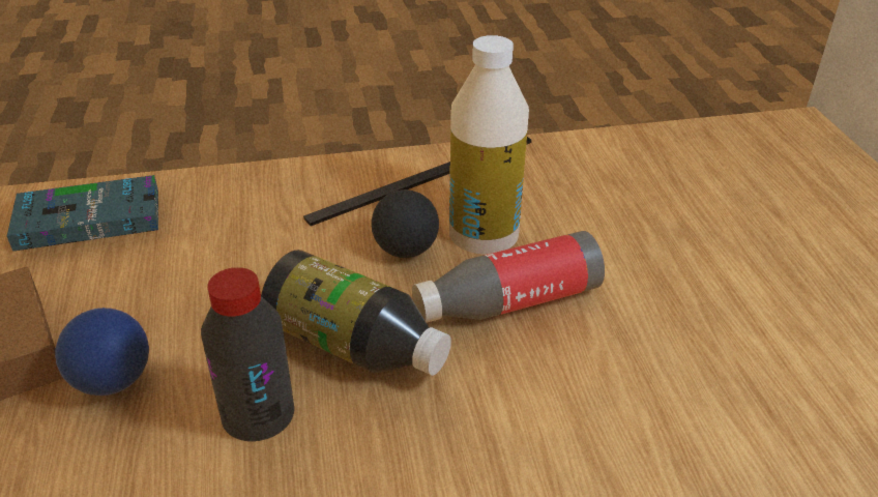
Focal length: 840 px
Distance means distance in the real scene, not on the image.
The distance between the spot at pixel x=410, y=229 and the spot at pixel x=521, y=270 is 100 mm.
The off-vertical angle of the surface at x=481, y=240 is 1°.
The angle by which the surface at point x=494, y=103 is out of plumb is 27°.
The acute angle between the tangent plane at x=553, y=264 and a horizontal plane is 38°.
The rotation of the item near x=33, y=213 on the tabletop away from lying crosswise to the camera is 15°.
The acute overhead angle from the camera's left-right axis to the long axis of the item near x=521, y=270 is 22°.
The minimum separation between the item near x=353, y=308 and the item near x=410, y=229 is 58 mm.
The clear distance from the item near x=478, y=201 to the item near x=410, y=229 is 14 mm.
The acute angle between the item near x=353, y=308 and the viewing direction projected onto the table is 59°.
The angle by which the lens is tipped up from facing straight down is 52°.
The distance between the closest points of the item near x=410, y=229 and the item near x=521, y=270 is 43 mm.
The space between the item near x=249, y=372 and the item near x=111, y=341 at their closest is 56 mm.
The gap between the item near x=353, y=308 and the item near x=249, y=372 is 32 mm.
